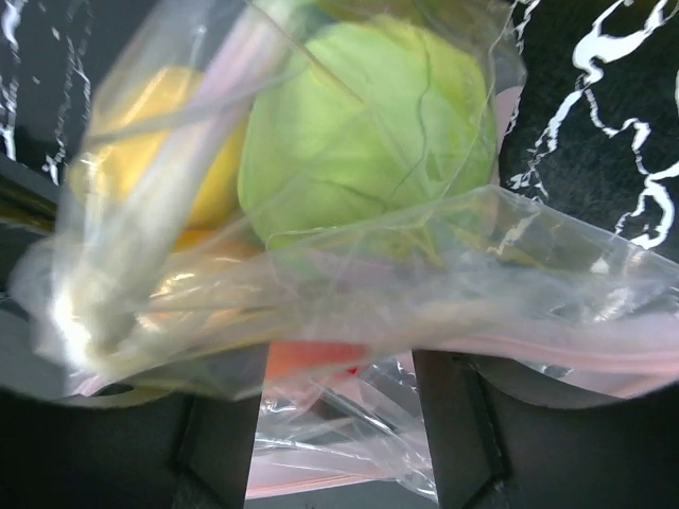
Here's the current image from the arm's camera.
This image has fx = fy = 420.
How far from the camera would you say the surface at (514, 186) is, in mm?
188 millimeters.

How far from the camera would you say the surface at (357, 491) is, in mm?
240 millimeters.

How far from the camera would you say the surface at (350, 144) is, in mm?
141 millimeters.

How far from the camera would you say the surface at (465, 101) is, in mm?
151 millimeters.

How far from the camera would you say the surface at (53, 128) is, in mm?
242 millimeters.

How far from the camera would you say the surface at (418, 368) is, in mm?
134 millimeters.

